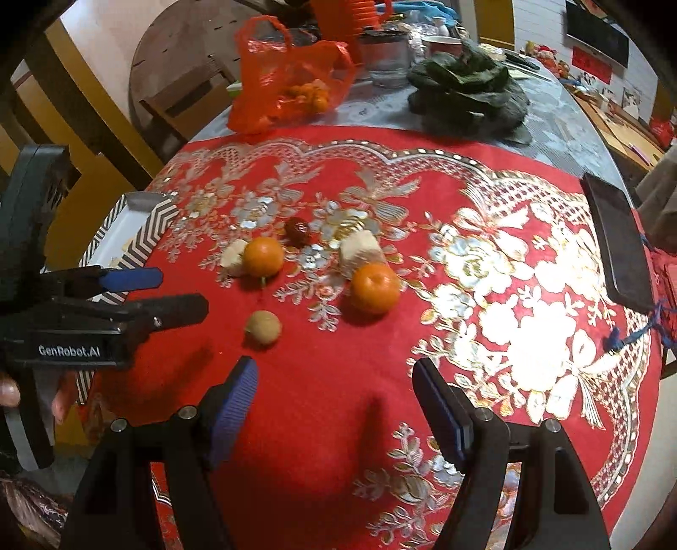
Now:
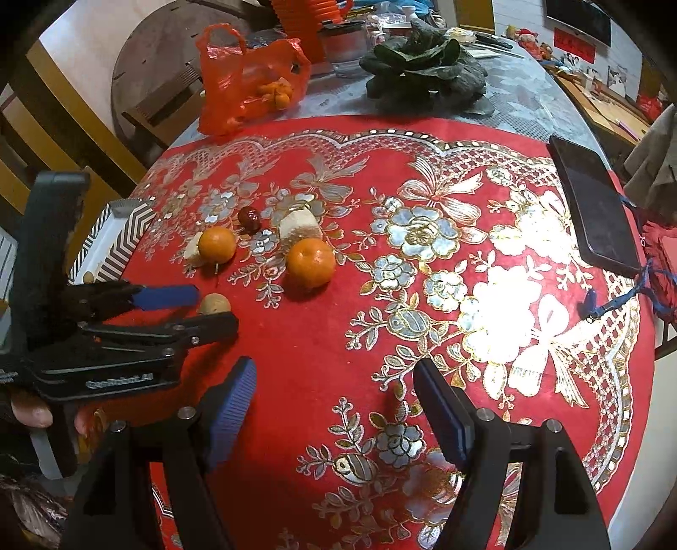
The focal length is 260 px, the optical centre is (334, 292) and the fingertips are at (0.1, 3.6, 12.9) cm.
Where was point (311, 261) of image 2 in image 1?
[380, 288]
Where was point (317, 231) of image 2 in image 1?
[380, 255]
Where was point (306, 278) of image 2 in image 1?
[373, 304]
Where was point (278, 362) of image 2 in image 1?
[336, 387]
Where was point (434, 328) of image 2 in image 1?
[488, 358]
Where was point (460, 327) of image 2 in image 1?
[510, 358]
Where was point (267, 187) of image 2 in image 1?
[313, 197]
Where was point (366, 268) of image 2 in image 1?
[427, 297]
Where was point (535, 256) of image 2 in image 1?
[572, 293]
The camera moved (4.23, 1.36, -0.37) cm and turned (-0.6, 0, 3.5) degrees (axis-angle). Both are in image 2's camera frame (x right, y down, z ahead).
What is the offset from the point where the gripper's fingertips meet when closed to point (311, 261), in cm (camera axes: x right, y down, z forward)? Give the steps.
Match in image 1: (380, 288)
Lens distortion: small
Without the rotation = (380, 288) rotated by (0.6, 0, -3.5) degrees = (380, 282)
Shift in x = 380 − 311 = 69 px
Pixels from centre = 380 − 334 = 46 px
Depth = (focal length × move right − pixels from centre × move ahead) / shift = (260 × 4.23 − 46 × (-0.37)) / 69 = (1099.8 − (-17.02)) / 69 = 1116.82 / 69 = 16.2 cm
Right of the camera = (x − centre x) × depth / focal length = (311 − 334) × 16.2 / 260 = -1.4 cm
Down from the camera = (y − centre y) × depth / focal length = (261 − 292) × 16.2 / 260 = -1.9 cm
From the fingertips = (right, down, depth) − fingertips = (-1.4, -1.9, 16.2) − (0.1, 3.6, 12.9) = (-1.5, -5.5, 3.3) cm
Between the fingers? no
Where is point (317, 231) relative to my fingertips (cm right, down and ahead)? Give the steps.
Match in image 1: (380, 255)
Lens distortion: small
Without the rotation = (380, 255) rotated by (0.6, 0, -3.5) degrees = (378, 249)
Shift in x = 378 − 317 = 61 px
Pixels from centre = 378 − 334 = 44 px
Depth = (focal length × move right − pixels from centre × move ahead) / shift = (260 × 4.23 − 44 × (-0.37)) / 61 = (1099.8 − (-16.28)) / 61 = 1116.08 / 61 = 18.3 cm
Right of the camera = (x − centre x) × depth / focal length = (317 − 334) × 18.3 / 260 = -1.2 cm
Down from the camera = (y − centre y) × depth / focal length = (231 − 292) × 18.3 / 260 = -4.3 cm
From the fingertips = (right, down, depth) − fingertips = (-1.2, -4.3, 18.3) − (0.1, 3.6, 12.9) = (-1.3, -7.9, 5.4) cm
Between the fingers? no
